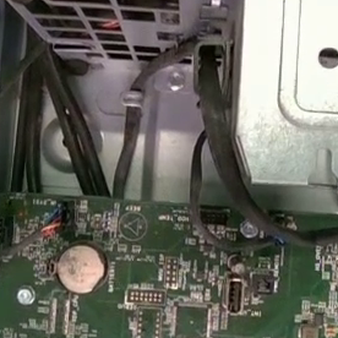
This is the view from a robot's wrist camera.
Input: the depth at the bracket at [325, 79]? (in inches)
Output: About 5.2 in.
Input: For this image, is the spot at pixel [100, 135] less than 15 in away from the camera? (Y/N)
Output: Y.
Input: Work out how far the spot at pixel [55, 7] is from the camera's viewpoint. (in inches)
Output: About 6.4 in.
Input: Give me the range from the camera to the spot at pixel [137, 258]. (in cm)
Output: About 21.2 cm.
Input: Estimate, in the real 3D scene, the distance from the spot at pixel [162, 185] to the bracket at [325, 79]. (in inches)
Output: About 4.4 in.
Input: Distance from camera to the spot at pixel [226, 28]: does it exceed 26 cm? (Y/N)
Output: N.
